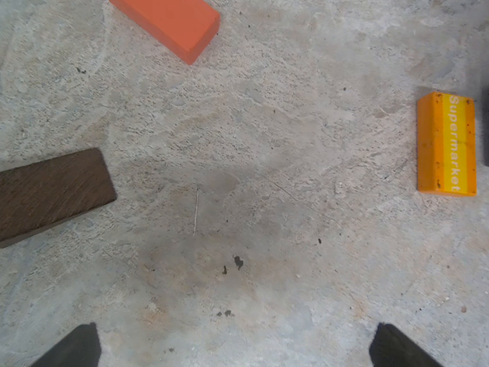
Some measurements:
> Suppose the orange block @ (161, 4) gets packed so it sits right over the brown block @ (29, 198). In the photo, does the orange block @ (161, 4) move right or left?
left
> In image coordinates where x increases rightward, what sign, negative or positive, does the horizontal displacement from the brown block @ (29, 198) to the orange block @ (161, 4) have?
positive
